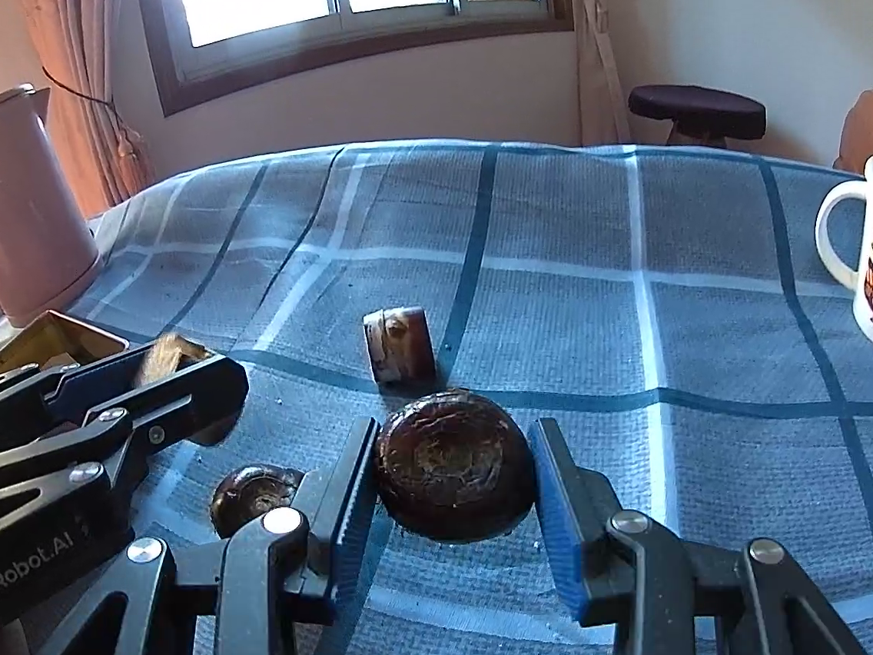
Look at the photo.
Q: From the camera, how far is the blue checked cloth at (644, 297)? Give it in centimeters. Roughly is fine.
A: 26 cm
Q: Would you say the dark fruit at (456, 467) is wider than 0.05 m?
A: No
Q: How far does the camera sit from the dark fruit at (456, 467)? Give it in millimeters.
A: 102 mm
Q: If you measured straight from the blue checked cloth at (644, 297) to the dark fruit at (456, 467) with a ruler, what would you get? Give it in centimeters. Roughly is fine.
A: 19 cm
